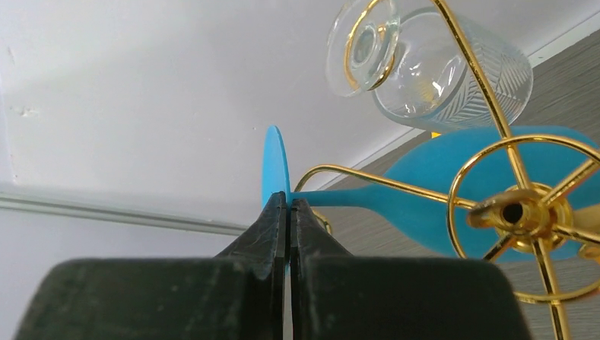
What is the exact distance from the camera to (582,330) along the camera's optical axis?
1.104 ft

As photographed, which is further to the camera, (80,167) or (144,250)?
(144,250)

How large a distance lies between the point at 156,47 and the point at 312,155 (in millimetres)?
343

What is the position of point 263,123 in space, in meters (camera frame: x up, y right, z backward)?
(0.078, -0.062, -0.550)

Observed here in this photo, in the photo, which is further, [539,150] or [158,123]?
[158,123]

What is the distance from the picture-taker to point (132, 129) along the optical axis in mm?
546

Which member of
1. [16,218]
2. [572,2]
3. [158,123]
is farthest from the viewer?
[16,218]

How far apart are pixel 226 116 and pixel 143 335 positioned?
1.705ft

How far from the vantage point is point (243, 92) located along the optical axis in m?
0.48

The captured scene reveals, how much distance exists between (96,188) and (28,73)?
1.157 feet

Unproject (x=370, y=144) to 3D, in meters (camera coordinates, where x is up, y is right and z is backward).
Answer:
(0.048, 0.133, -0.623)

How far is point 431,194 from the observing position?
15.4 centimetres

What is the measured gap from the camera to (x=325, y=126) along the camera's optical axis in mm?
567

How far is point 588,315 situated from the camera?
0.33m

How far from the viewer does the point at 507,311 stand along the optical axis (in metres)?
0.03

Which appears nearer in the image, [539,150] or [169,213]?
[539,150]

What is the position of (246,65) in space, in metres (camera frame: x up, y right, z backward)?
(0.139, -0.072, -0.434)

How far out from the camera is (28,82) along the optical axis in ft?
1.44

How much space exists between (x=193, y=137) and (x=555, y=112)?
20.78 inches

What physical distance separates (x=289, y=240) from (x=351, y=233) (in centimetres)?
57.4

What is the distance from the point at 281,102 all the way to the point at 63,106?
0.33 metres

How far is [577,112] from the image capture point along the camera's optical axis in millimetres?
376

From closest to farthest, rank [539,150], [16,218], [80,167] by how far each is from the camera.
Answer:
[539,150] → [80,167] → [16,218]
